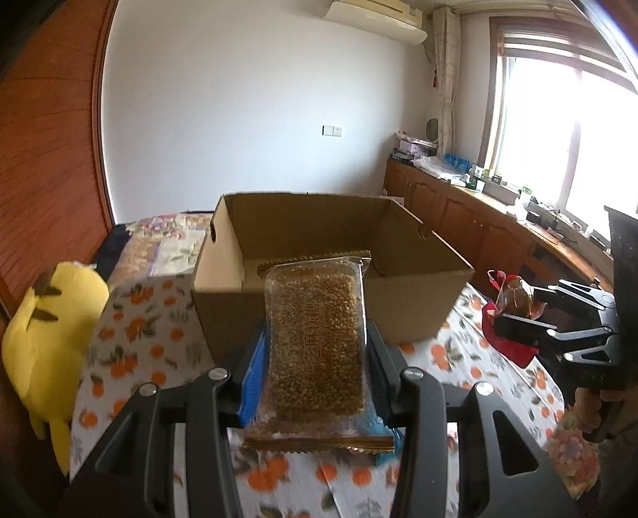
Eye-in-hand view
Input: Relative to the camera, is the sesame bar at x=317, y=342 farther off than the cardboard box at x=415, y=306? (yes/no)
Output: No.
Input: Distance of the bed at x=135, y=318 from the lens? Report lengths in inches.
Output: 11.0 inches.
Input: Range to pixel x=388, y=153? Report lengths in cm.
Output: 208.2 centimetres.
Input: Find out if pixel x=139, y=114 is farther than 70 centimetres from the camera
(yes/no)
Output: Yes.
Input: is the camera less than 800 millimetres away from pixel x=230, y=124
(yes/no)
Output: No.
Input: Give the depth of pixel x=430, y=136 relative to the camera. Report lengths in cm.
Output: 196.8 centimetres.
